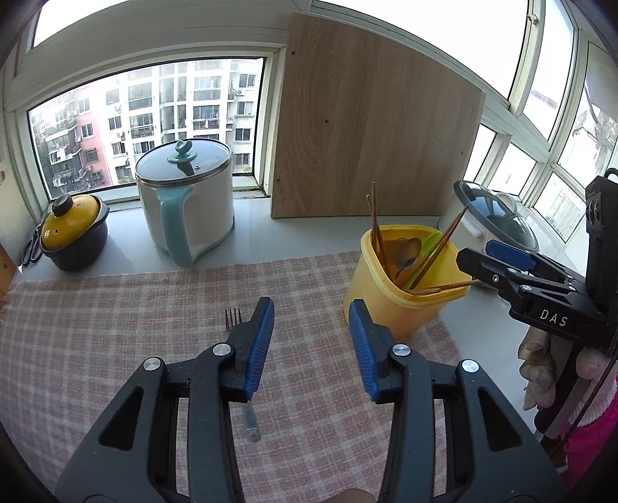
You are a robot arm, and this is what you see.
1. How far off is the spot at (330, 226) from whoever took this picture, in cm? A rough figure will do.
51 centimeters
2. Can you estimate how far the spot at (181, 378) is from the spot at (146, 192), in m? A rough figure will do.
0.32 meters
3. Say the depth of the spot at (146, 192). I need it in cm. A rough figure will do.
28 centimeters
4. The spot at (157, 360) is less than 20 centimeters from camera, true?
Yes
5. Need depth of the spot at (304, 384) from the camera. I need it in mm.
264 millimeters
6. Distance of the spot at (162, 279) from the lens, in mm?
327 millimeters
